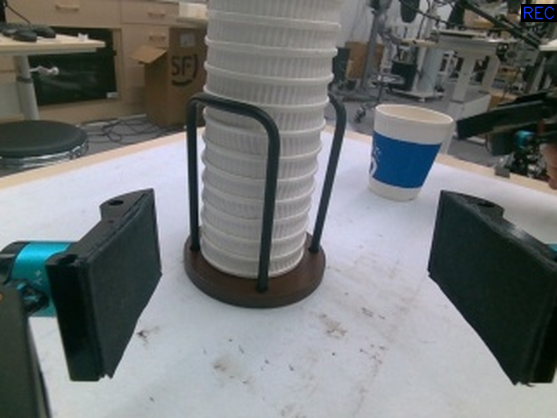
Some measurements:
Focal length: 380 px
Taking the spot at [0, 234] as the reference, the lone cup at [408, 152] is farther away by 110 mm.
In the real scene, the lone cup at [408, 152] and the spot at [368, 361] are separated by 243 mm, point to point.
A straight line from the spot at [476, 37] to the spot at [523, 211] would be 1278 mm long.
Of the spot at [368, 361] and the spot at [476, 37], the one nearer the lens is the spot at [368, 361].
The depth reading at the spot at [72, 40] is 1411 mm.
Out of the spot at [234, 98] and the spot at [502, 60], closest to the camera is the spot at [234, 98].
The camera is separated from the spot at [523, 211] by 444 mm.
